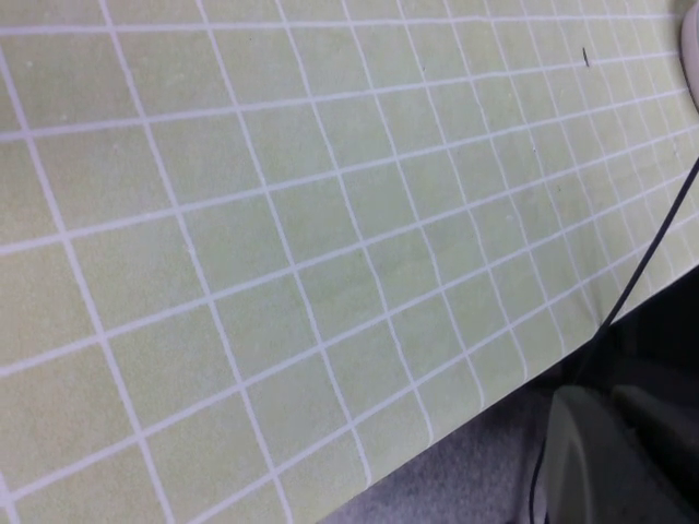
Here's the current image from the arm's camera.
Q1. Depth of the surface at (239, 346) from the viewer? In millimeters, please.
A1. 286 millimeters.

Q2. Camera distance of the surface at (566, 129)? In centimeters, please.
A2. 51.2 centimeters.

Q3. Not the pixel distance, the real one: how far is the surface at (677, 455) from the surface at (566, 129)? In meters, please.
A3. 0.461 meters.

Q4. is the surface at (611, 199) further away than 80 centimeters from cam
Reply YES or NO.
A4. NO.

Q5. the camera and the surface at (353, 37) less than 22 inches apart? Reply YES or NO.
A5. YES.

